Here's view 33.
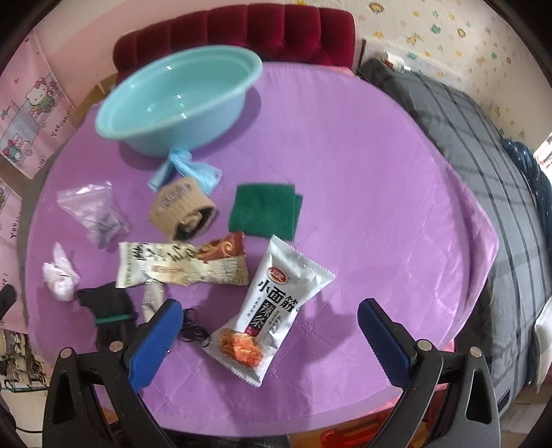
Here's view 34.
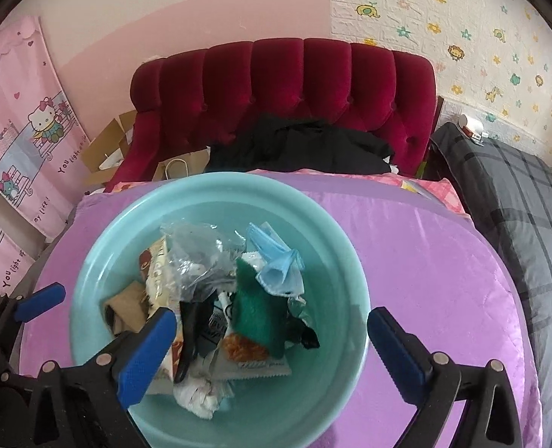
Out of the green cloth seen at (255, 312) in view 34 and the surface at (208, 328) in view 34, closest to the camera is the green cloth seen at (255, 312) in view 34.
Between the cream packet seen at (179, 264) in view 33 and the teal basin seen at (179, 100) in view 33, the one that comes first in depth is the cream packet.
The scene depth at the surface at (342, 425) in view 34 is 16.0 centimeters.
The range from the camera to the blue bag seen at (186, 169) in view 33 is 23.5 centimeters.
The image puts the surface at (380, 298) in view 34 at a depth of 23.8 centimeters.
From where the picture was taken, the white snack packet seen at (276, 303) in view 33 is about 16.9 centimeters away.
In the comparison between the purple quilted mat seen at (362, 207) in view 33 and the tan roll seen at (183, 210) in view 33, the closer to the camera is the tan roll.
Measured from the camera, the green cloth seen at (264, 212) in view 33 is 23.7 centimeters away.
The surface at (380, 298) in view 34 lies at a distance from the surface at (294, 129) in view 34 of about 59.7 centimeters.
